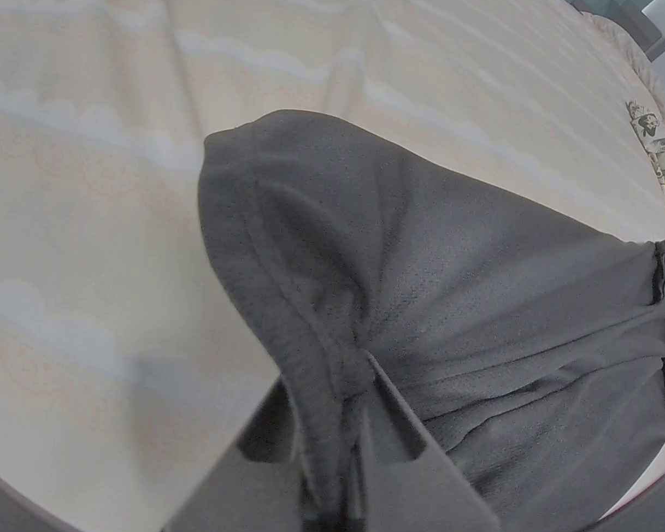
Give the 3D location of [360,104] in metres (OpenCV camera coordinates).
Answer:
(0.015, -0.086, 0.135)

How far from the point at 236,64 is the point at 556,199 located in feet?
0.76

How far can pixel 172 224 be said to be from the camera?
9.6cm

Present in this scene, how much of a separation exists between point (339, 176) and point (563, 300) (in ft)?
0.57

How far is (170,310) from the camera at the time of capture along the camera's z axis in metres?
0.09

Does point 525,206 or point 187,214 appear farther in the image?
point 525,206

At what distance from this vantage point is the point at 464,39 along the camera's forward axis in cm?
19.0

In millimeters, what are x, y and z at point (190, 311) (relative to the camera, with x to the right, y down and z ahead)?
(-48, 17, 93)

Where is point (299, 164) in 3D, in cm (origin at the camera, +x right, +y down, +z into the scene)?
(-1.5, -4.4, 11.9)

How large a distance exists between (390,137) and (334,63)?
0.187 feet

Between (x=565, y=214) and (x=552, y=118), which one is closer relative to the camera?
(x=565, y=214)

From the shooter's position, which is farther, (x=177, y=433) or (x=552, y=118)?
(x=552, y=118)

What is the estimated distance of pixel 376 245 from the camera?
12.6cm

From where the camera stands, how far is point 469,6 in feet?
0.72

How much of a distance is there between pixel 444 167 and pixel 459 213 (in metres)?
0.03

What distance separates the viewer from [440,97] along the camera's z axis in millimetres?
156

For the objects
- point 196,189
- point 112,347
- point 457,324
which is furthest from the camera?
point 457,324

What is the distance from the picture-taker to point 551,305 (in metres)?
0.16

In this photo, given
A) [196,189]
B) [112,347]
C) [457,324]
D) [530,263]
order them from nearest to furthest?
[112,347]
[196,189]
[457,324]
[530,263]

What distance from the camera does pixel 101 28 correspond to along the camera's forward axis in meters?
0.10

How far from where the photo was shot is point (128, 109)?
0.10 metres

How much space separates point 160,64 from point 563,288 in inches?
10.96

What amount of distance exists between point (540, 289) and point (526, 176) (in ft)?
0.26
